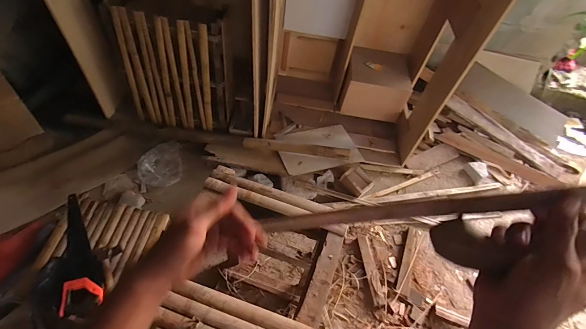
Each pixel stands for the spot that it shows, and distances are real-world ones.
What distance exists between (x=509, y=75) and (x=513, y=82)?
5.9cm

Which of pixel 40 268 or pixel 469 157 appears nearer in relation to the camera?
pixel 40 268

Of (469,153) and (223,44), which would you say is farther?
(469,153)

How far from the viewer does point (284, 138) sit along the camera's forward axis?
6.091 feet

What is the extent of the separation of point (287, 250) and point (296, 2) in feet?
5.115

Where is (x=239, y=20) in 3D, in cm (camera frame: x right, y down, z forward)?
(-37.8, -101.1, 210.1)

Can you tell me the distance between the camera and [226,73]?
1.552 meters

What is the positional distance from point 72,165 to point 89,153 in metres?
0.106

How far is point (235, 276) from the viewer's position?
1.384 metres

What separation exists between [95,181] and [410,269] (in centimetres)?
179.3

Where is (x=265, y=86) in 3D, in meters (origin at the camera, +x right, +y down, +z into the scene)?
(-0.146, -0.422, 1.613)

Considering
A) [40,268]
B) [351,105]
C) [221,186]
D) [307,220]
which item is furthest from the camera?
[351,105]

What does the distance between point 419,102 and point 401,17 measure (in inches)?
21.30

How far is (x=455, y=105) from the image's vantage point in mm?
2046

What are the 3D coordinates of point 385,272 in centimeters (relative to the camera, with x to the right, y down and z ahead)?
(46.2, 54.0, 149.3)

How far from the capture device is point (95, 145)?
1.735 metres

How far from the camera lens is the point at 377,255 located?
1.564 meters

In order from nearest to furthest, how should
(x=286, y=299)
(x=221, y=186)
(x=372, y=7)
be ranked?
(x=221, y=186) → (x=286, y=299) → (x=372, y=7)

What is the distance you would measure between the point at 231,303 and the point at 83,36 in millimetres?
1662

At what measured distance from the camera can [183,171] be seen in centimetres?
180.8

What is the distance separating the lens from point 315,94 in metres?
2.328

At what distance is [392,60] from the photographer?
6.202 feet

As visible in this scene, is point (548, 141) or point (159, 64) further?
point (548, 141)
